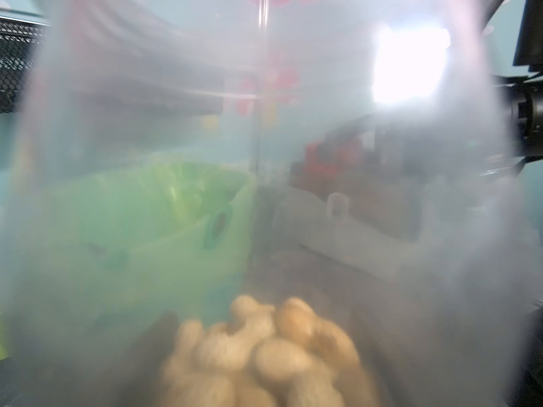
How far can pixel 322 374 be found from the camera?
6.4cm

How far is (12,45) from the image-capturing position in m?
0.320

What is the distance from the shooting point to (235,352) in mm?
70

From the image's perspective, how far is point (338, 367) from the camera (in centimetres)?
7.2

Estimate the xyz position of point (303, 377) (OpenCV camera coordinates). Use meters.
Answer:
(0.008, 0.044, 0.063)

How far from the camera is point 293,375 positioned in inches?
2.52

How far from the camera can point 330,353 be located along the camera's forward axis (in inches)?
2.91

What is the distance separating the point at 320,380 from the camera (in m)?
0.062

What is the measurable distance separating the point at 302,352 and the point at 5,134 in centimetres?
58.9

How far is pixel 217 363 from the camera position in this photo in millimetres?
66

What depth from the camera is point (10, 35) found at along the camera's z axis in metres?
0.317

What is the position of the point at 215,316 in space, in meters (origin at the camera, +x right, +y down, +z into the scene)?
(-0.035, 0.065, 0.141)

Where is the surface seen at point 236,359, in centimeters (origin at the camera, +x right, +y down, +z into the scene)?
(-1.1, 4.3, 6.8)
